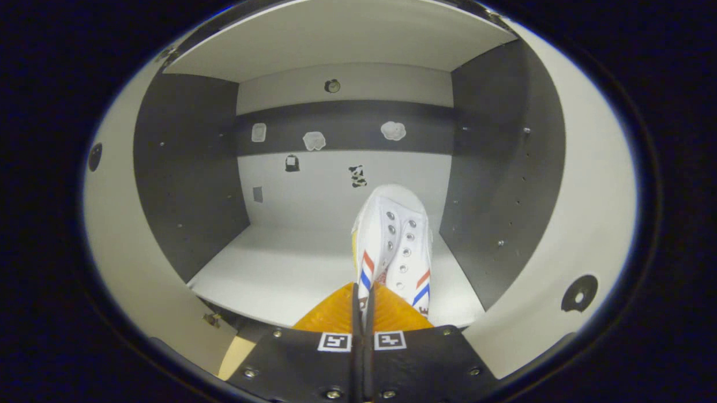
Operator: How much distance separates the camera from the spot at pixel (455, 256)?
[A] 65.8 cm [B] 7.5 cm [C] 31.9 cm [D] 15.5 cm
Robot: [C]
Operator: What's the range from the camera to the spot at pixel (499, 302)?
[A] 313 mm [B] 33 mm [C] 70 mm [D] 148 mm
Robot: [D]
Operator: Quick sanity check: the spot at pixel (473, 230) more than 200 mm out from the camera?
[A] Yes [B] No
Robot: [A]
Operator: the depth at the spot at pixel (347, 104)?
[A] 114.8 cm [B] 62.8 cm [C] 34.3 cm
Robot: [C]
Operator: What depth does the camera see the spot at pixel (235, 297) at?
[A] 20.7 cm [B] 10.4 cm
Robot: [A]
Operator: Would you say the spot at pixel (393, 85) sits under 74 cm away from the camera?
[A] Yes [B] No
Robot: [A]
